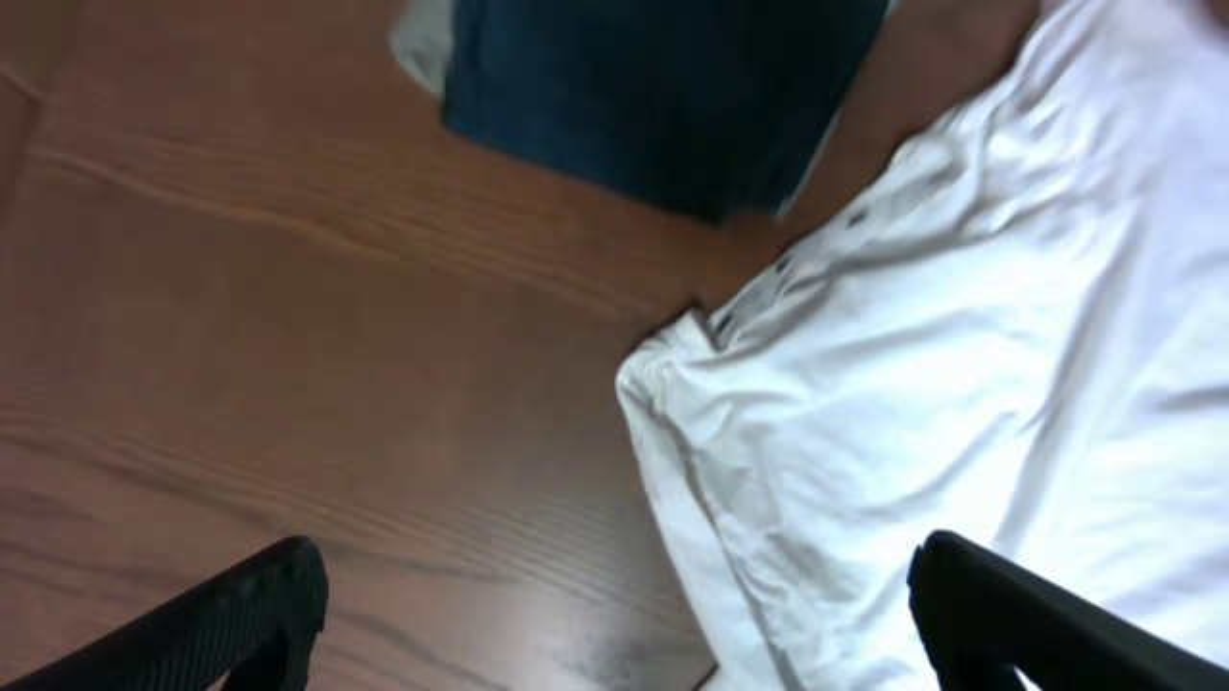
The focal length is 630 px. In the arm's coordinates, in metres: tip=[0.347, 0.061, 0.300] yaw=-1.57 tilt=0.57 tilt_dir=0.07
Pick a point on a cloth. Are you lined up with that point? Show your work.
Cloth: at (659, 96)
Where the gripper would land: (636, 454)
Error right in the picture ≈ 0.013 m
Error up in the picture ≈ 0.207 m
Picture right, in the arm's axes = (cos(yaw), sin(yaw)) = (cos(-1.57), sin(-1.57)) = (0.001, -1.000)
Picture up, in the arm's axes = (-sin(yaw), cos(yaw)) = (1.000, 0.001)
Move = error right * picture right + error up * picture up = 0.013 * (0.001, -1.000) + 0.207 * (1.000, 0.001) = (0.207, -0.013) m
New position = tip + move = (0.347, 0.061) + (0.207, -0.013) = (0.554, 0.048) m
Length of the move = sqrt(0.207^2 + (-0.013)^2) = 0.207 m
Lined up (within 0.02 m)? 0.207 >= 0.02, so no
